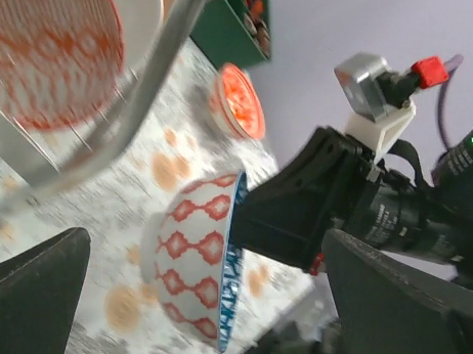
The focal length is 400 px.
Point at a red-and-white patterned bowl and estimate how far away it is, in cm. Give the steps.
Position in the image: (192, 268)
Opposite edges: (187, 334), (195, 181)
Size in the image = √((195 − 187)² + (334 − 181)²) = 153 px
True size ≈ 9.0 cm
Depth = focal length × true size / size in the image = 400 × 9.0 / 153 = 23.5 cm
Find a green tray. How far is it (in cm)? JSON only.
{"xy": [220, 34], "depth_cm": 61.7}
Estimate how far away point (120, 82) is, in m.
0.25
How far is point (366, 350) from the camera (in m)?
0.11
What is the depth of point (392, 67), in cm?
71.7
